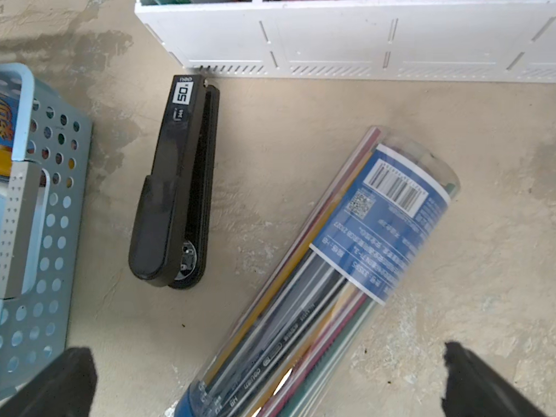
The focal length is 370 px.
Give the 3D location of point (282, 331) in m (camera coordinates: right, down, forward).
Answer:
(0.002, 0.065, 0.225)

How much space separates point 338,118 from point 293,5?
10.0 cm

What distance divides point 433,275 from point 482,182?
7.0 centimetres

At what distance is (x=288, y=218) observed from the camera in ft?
0.934

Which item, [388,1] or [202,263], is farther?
[202,263]

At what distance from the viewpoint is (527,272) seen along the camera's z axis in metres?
0.254

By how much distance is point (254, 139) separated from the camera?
0.970 feet

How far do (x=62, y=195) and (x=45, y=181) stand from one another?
21 millimetres

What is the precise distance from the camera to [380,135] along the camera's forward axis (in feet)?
0.732

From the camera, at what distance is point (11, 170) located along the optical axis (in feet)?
0.758

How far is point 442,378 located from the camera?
25.7 centimetres

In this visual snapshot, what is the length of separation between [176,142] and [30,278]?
0.433ft

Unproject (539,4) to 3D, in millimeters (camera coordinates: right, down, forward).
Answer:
(135, -99, 185)

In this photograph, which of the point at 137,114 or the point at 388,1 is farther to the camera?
the point at 137,114

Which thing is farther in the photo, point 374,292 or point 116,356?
point 116,356

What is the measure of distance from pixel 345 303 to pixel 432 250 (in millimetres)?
87

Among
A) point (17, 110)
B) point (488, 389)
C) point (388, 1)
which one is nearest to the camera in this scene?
point (488, 389)

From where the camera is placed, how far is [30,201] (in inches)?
9.33

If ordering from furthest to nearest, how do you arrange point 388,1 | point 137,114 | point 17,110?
point 137,114
point 17,110
point 388,1

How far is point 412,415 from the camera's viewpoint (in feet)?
0.845

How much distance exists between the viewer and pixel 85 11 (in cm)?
34.0

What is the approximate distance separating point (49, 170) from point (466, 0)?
11.52 inches

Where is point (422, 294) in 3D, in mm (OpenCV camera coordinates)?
(98, 53, 264)
